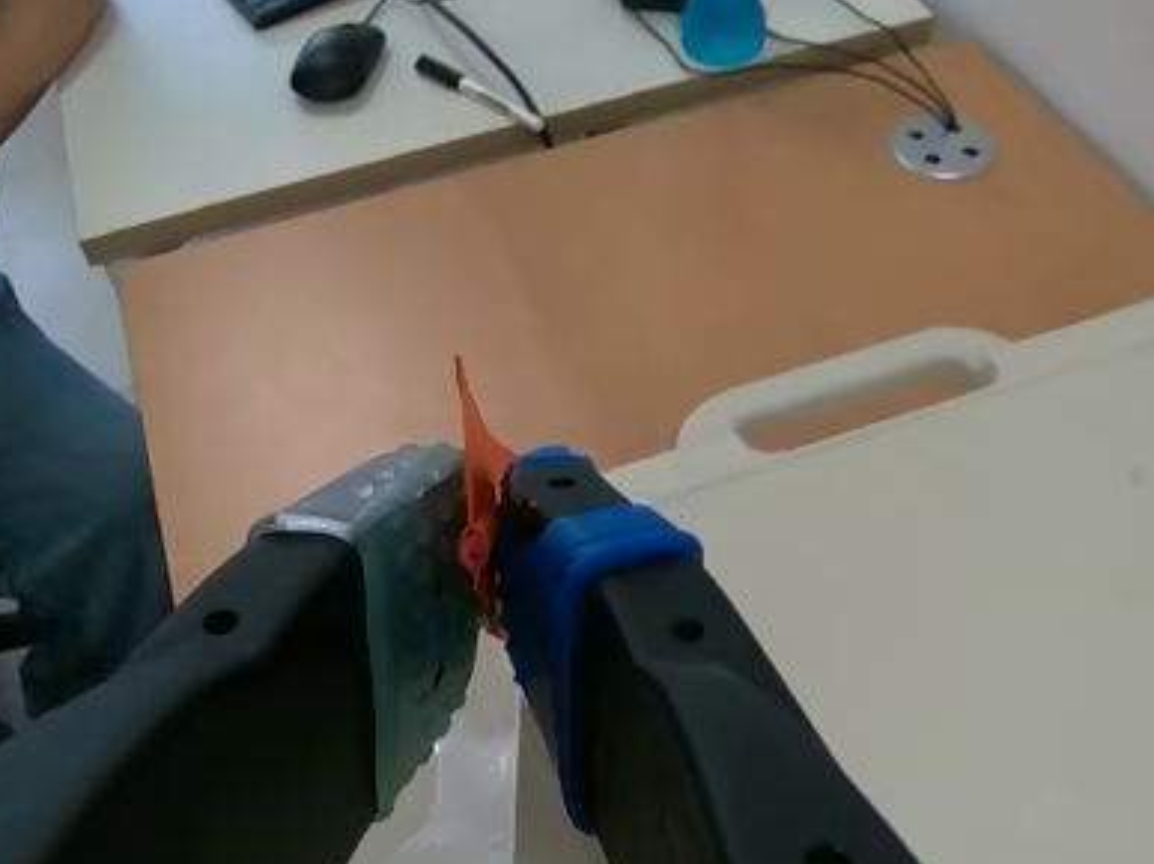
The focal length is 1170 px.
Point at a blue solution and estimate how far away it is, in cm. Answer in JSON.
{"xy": [726, 25], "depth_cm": 89.8}
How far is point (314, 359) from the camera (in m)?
0.76
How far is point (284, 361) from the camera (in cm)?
76.1
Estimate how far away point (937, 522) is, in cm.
39.4
